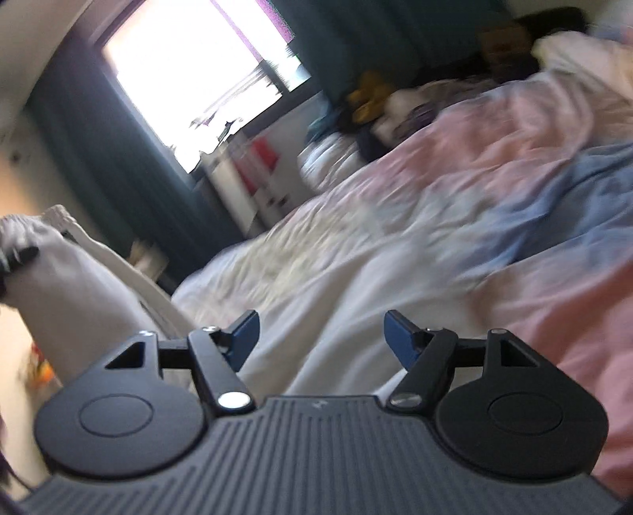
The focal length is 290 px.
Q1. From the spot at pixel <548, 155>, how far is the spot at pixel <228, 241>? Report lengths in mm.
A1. Approx. 1780 millimeters.

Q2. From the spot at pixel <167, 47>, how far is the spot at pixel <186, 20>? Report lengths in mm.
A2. Approx. 225 millimeters.

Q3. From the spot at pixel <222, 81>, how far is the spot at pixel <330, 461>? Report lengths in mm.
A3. Approx. 1973 millimeters.

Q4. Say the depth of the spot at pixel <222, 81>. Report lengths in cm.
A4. Approx. 156.3 centimeters.

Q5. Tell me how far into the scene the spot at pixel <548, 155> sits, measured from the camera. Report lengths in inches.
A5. Approx. 12.0 inches.

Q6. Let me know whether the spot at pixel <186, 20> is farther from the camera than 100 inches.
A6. No.

